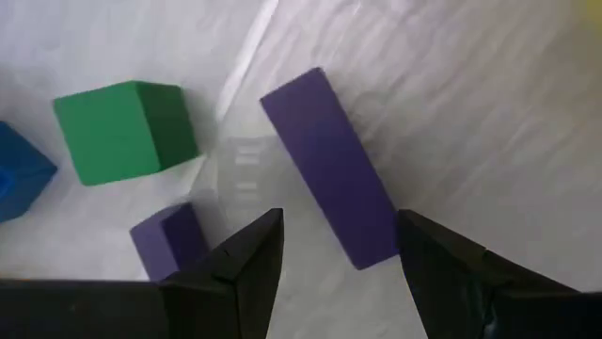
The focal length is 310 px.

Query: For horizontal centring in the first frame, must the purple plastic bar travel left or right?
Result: right
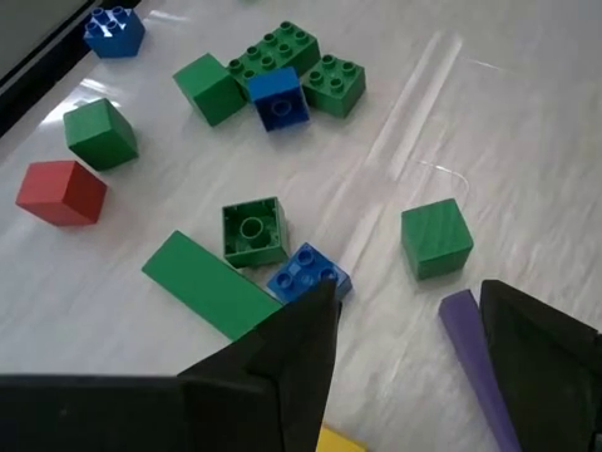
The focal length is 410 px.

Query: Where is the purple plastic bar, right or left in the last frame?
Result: right
